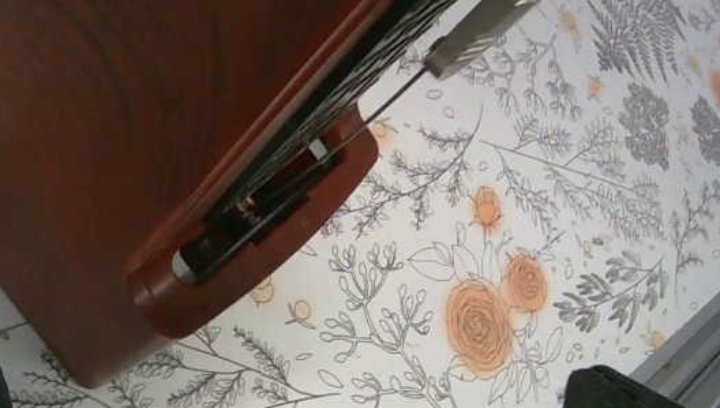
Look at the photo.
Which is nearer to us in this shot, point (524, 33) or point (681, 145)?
The closer one is point (524, 33).
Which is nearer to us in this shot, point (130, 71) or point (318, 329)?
The closer one is point (130, 71).
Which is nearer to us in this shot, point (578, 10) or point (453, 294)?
The closer one is point (453, 294).
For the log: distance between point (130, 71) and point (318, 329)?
~14.9 centimetres
